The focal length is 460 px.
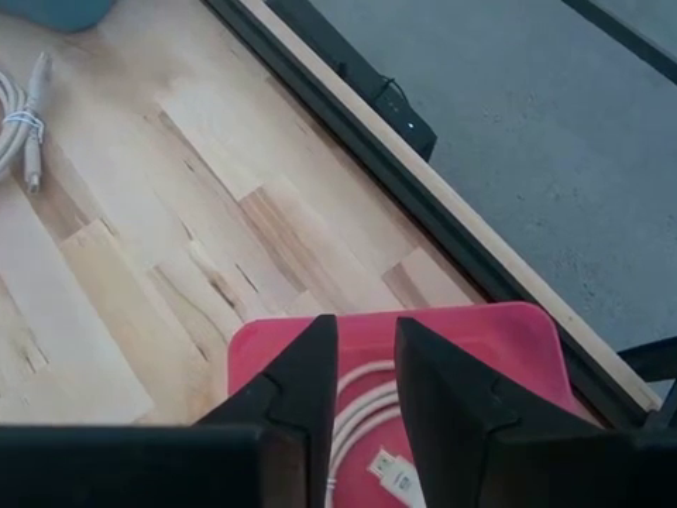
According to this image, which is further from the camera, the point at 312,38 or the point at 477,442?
the point at 312,38

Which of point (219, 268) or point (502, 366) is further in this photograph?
point (219, 268)

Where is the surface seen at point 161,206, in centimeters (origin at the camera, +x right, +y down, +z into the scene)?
(-14.0, -3.7, 35.7)

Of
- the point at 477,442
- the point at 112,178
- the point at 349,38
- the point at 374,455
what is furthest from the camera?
the point at 349,38

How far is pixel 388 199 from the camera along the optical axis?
366mm

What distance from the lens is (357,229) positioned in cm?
35.6

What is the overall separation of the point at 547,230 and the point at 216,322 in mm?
1227

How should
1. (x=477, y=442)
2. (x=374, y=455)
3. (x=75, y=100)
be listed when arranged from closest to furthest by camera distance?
(x=477, y=442), (x=374, y=455), (x=75, y=100)

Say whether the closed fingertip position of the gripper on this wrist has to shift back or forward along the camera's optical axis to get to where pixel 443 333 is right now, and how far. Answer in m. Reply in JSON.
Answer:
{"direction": "forward", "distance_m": 0.176}

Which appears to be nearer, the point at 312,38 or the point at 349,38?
the point at 312,38

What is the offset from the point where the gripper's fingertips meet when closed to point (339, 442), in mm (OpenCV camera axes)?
(-7, 97, 171)

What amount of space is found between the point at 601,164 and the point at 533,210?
288 millimetres

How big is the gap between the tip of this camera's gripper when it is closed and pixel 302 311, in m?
0.226

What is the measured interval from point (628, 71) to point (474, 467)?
1.894 m

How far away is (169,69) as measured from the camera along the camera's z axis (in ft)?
1.330

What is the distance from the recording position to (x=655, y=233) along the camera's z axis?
1.343m

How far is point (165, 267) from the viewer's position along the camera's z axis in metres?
0.339

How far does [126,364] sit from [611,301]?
1.305 meters

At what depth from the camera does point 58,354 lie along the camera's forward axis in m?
0.313

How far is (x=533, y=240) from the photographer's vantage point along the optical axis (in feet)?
4.332

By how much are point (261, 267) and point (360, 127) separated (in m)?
0.138

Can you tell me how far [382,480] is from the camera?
262 mm

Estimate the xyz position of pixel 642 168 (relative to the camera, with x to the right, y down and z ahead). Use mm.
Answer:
(933, -262, 1424)

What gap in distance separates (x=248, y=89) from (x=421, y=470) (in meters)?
0.376

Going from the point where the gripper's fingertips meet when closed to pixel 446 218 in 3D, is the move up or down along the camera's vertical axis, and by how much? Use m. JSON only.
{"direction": "up", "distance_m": 0.046}

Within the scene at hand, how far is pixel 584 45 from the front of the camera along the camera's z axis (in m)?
1.601

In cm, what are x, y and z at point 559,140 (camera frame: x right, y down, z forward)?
(69.2, -35.6, 145.1)
